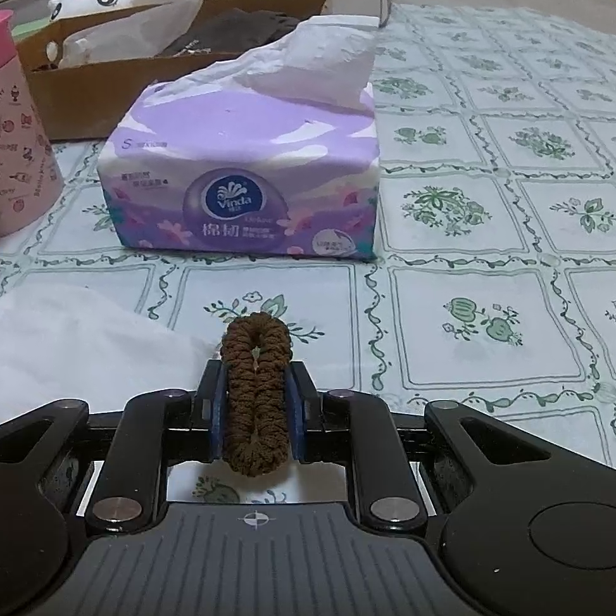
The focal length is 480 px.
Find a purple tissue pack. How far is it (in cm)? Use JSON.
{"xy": [223, 171], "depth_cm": 21.1}
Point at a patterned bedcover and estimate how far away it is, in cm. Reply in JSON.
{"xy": [564, 276], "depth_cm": 20.8}
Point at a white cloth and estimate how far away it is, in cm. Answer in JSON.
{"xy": [40, 345], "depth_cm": 18.9}
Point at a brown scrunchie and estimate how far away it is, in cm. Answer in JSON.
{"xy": [257, 425], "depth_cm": 12.6}
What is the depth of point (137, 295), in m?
0.229
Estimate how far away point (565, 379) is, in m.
0.166
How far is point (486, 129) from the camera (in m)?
0.322
